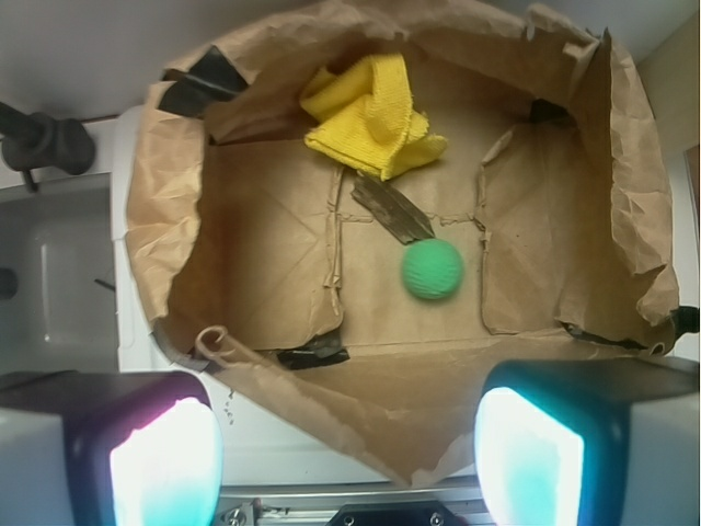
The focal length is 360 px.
(1) From where the camera stands, is point column 698, row 273 or point column 537, row 36 closer?
Solution: Point column 537, row 36.
(2) From where the camera stands, is point column 461, row 349 or point column 332, row 435 closer?
Solution: Point column 332, row 435.
(3) From where the camera stands, is point column 665, row 237 or point column 510, row 208 closer?
Solution: Point column 665, row 237.
(4) Guess how far point column 509, row 217 is from the lens.
Solution: 10.0 inches.
